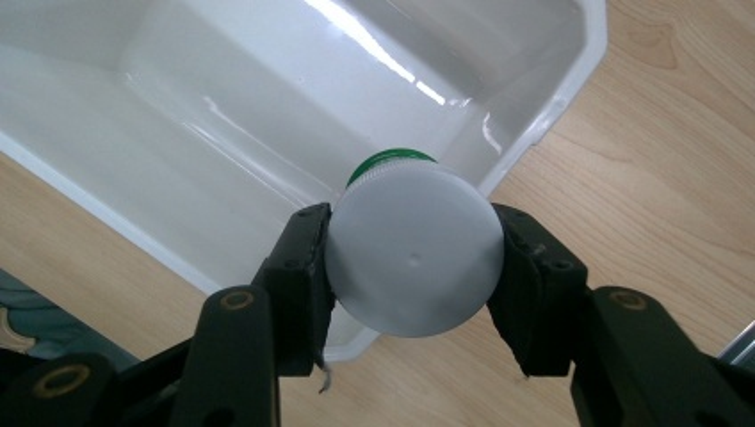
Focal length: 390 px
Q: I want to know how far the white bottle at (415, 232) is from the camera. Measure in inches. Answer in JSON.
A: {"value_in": 3.5}
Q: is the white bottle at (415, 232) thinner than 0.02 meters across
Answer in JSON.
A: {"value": false}
